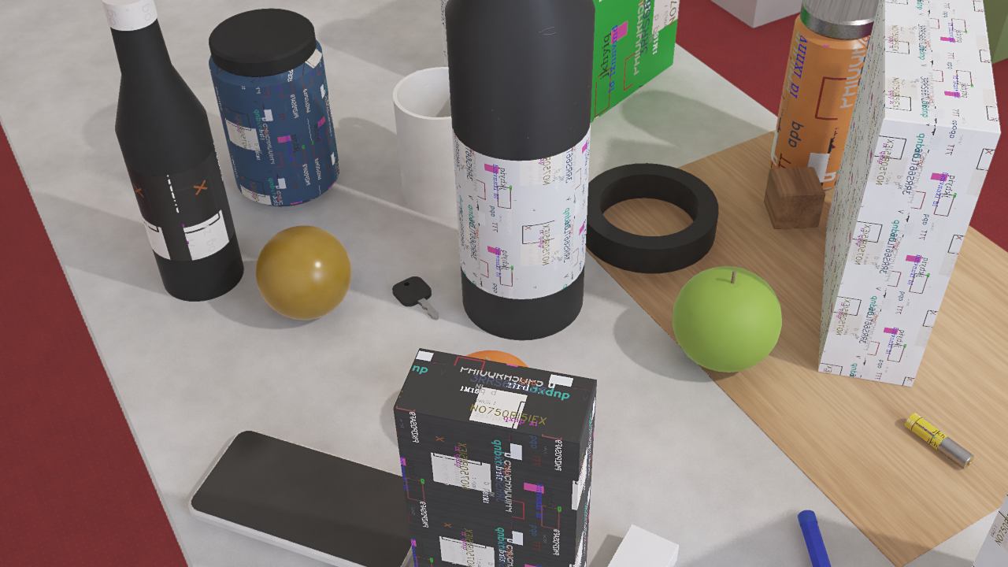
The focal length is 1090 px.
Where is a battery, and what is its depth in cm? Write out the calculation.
Location: (939, 441)
Edges: (908, 418), (971, 463)
Size in pixels = sqrt((971 - 908)**2 + (463 - 418)**2) = 77 px
Actual size ~ 4.5 cm
Distance = focal length * actual size / size in pixels = 1090 * 4.5 / 77 = 63.7 cm
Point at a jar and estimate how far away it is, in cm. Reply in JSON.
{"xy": [822, 85], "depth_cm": 80.6}
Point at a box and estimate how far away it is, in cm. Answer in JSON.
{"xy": [906, 185], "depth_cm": 62.0}
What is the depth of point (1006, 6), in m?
2.397
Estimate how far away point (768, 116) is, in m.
0.958
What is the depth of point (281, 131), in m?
0.823
